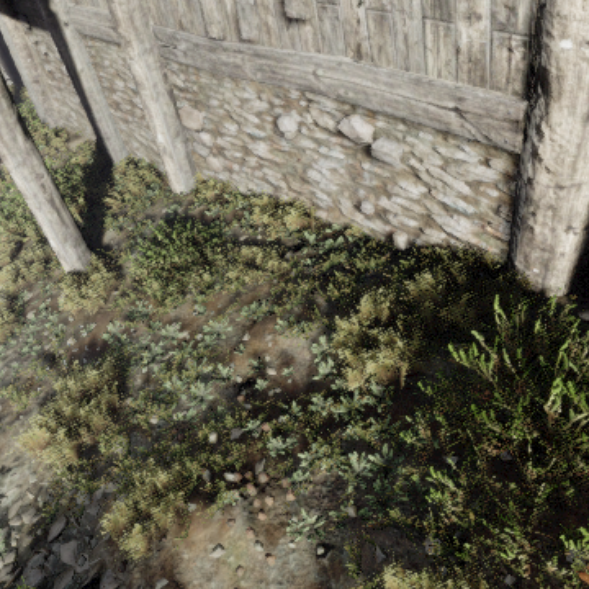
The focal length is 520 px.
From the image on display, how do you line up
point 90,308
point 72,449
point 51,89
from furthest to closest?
1. point 51,89
2. point 90,308
3. point 72,449

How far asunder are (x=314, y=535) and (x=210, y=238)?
373cm

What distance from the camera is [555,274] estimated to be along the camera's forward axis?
14.5ft

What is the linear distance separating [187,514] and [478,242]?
3249 millimetres

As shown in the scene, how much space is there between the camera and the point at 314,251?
5.82m

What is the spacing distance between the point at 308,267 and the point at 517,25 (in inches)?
121

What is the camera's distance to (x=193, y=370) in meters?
5.33

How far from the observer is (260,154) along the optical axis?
6.15m

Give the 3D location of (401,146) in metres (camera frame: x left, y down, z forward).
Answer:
(-0.91, -1.31, 4.60)

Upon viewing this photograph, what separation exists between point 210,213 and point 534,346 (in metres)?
4.32

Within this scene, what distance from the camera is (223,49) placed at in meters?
5.18

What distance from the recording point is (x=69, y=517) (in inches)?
181

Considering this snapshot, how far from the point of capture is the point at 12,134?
5298 millimetres

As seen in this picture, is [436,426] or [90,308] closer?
[436,426]

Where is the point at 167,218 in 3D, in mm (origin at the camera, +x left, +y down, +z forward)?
(1829, -1104, 7262)

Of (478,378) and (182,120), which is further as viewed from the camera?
(182,120)

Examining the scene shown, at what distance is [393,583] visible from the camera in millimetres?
3375

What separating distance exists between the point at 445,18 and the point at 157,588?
4374mm

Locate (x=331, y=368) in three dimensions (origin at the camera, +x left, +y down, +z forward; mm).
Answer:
(-275, 586, 4702)

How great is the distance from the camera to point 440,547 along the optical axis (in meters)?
3.47

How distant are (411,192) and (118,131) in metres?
5.72

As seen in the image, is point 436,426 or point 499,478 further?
point 436,426

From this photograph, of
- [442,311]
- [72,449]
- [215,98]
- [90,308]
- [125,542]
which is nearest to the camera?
[125,542]
